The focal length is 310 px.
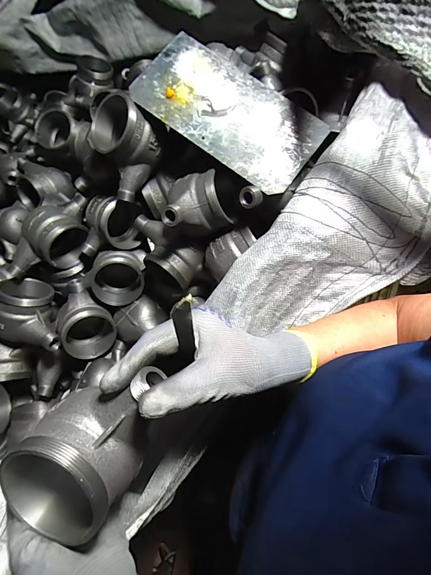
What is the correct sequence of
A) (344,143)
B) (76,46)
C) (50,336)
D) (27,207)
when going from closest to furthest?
(344,143) < (50,336) < (27,207) < (76,46)

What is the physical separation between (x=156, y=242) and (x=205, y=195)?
0.126 meters

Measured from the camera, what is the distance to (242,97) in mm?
404

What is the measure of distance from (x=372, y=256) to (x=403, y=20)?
210 millimetres

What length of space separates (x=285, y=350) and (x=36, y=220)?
0.426 metres

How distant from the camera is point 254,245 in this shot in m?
0.367

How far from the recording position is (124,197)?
453 millimetres

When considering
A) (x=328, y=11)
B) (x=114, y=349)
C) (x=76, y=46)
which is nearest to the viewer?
(x=328, y=11)

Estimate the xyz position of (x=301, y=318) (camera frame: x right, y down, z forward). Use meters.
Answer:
(0.104, 0.037, 0.378)

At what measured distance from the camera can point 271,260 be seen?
13.63 inches

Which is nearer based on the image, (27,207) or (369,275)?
(369,275)

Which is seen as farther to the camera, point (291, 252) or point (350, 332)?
point (291, 252)

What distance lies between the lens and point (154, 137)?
42.1 cm

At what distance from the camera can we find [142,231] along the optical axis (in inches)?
19.83

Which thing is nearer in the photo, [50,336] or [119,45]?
[50,336]

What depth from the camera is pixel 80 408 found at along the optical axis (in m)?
0.231

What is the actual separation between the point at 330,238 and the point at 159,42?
0.609 metres

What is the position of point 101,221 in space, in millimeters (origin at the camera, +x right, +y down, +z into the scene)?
(-175, -102, 480)

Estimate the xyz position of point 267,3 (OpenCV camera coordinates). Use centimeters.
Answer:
(7.8, -42.9, 46.3)

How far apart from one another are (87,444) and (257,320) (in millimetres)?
223

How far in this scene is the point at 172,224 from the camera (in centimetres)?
39.0

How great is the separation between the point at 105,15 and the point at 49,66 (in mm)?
232

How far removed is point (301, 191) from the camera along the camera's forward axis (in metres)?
0.365
